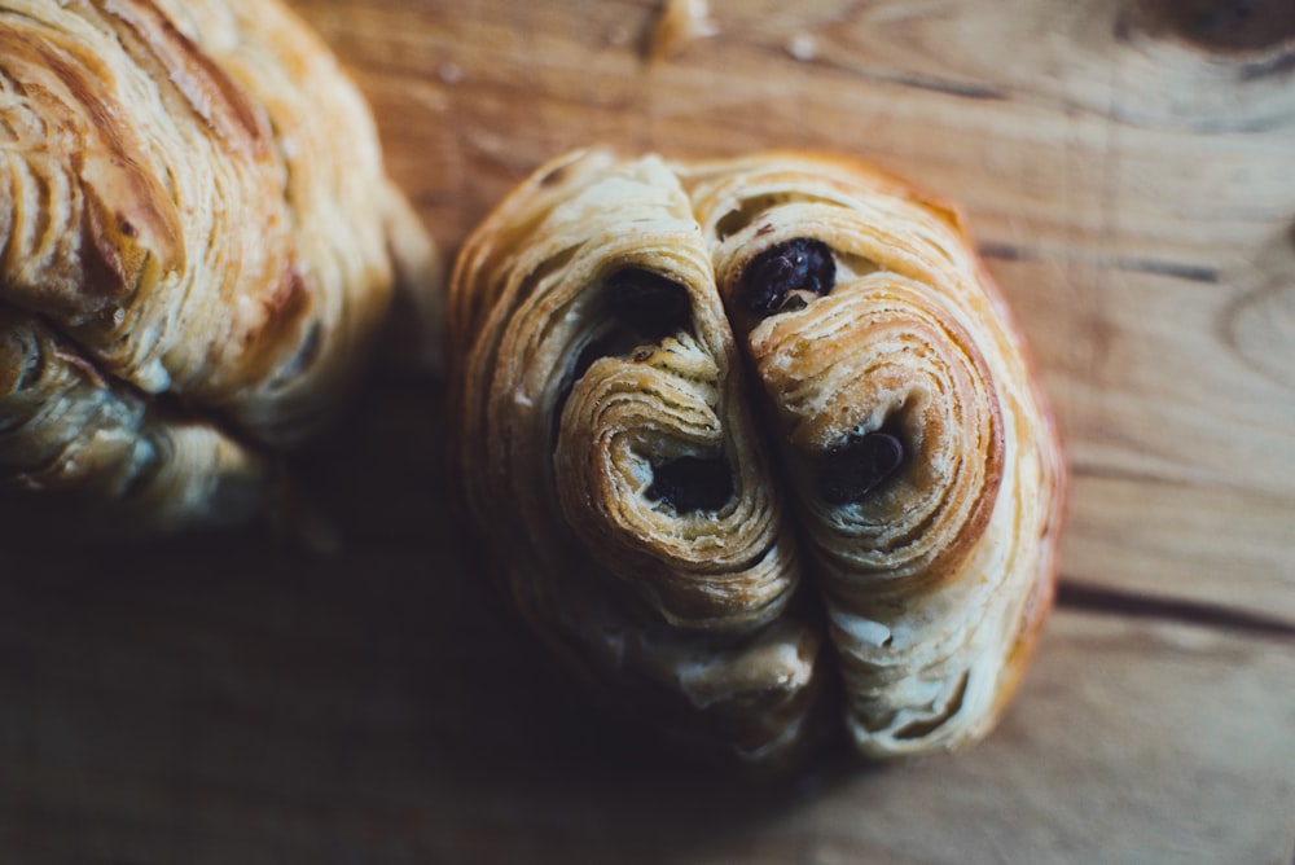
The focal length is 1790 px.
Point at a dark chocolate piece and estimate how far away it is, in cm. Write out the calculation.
Location: (860, 468)
Edges: (821, 494), (899, 440)
Apparent size = sqrt((899 - 821)^2 + (494 - 440)^2) = 95 px
Real size: about 1.1 cm
Distance from the camera = focal length * real size / apparent size = 1790 * 1.1 / 95 = 20.7 cm
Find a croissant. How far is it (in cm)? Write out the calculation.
Location: (754, 449)
Edges: (510, 196), (1002, 708)
Apparent size = sqrt((1002 - 510)^2 + (708 - 196)^2) = 710 px
Real size: about 8.9 cm
Distance from the camera = focal length * real size / apparent size = 1790 * 8.9 / 710 = 22.4 cm
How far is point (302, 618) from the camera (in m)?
0.272
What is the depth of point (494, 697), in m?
0.270
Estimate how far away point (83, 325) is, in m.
0.215
